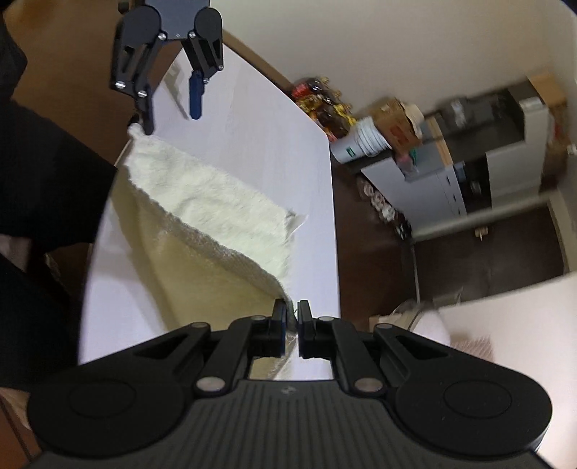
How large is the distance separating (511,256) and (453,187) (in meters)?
1.25

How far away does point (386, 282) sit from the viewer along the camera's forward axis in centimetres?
238.7

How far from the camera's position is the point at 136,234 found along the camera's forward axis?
0.716ft

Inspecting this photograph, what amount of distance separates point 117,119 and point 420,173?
230.8 cm

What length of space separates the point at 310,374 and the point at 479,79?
2359 mm

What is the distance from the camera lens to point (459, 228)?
9.496 feet

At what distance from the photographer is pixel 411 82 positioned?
1620 mm

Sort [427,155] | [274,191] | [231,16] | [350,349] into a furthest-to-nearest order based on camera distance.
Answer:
[427,155] → [231,16] → [274,191] → [350,349]

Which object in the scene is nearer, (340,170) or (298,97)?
(298,97)

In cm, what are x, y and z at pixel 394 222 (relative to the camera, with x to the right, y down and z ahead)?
(113.5, -22.8, 275.8)

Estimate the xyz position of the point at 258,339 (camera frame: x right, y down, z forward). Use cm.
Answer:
(-1.1, 3.4, 9.0)

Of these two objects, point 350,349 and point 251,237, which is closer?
point 350,349

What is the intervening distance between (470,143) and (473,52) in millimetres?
883

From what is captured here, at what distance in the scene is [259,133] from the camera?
1.308 feet

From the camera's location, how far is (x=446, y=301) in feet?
8.02

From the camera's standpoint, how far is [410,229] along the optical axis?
121.41 inches

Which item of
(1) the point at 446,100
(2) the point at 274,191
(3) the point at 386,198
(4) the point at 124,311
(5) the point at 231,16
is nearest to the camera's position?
(4) the point at 124,311

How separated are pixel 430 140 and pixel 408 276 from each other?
5.280ft

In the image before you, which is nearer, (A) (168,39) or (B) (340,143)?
(A) (168,39)

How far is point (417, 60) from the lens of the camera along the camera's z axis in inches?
56.00

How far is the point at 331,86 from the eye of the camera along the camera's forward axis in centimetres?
174.3

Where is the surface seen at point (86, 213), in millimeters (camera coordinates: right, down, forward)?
(-315, -46, 325)

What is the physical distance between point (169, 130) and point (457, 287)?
3.32m
